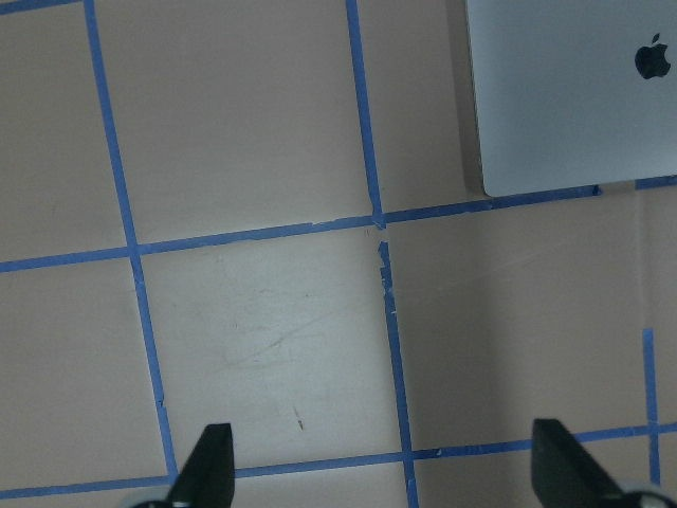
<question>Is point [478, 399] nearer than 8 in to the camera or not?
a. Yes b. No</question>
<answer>b</answer>
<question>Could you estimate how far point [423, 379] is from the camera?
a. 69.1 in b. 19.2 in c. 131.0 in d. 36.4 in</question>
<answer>b</answer>
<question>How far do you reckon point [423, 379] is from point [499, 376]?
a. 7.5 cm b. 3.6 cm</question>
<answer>a</answer>
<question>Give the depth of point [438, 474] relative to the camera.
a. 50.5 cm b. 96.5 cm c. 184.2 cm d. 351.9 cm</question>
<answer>a</answer>
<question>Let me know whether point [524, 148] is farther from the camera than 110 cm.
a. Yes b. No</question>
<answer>b</answer>
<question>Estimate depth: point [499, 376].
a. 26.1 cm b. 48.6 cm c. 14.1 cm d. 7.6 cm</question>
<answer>b</answer>
